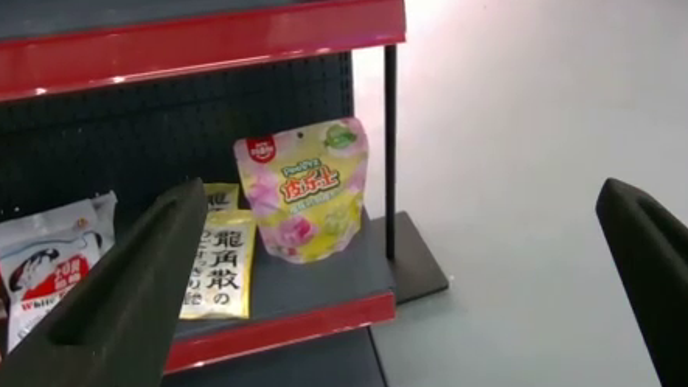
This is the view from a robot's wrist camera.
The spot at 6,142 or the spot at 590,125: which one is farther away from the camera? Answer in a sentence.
It's the spot at 590,125.
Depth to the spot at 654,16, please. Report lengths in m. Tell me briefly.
Approximately 2.34 m.
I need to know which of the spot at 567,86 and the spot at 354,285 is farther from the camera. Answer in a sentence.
The spot at 567,86, it's more distant.
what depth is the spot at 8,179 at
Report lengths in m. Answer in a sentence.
The depth is 0.81 m.
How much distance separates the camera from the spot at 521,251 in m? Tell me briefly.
Maybe 1.39 m.
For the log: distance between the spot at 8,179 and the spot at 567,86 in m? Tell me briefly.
Looks like 1.82 m.
